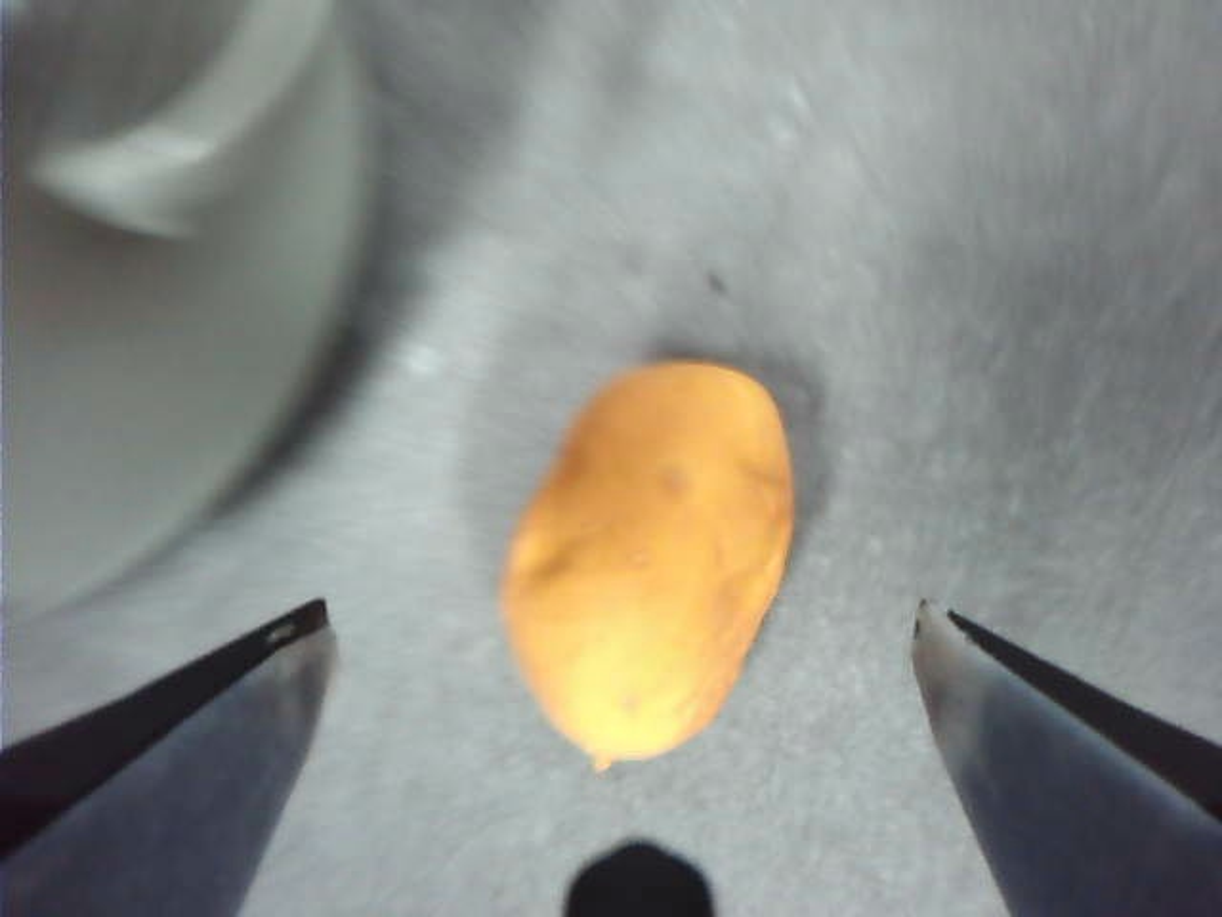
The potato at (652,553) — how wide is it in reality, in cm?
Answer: 6.0 cm.
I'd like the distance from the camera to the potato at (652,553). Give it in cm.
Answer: 18.3 cm.
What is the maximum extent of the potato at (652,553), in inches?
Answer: 3.6 in.
